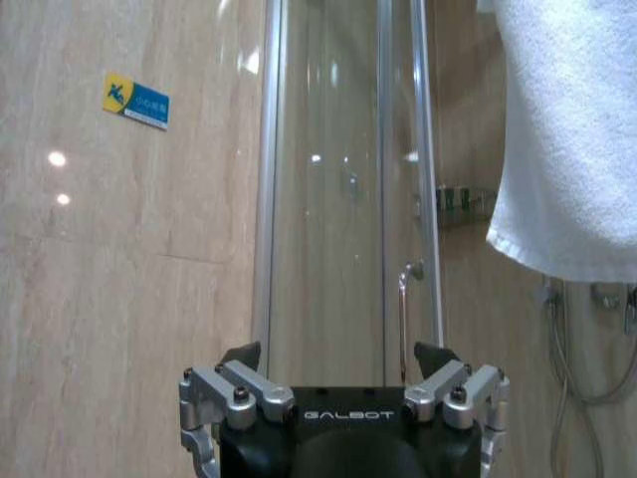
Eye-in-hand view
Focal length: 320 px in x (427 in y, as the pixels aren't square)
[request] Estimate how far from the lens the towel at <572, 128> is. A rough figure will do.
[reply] Around 36 cm
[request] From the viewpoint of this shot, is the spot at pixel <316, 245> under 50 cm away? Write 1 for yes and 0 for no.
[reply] 0
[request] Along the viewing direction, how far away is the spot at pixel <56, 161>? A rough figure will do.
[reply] Around 59 cm
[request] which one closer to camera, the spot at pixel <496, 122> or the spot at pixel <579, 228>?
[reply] The spot at pixel <579, 228>
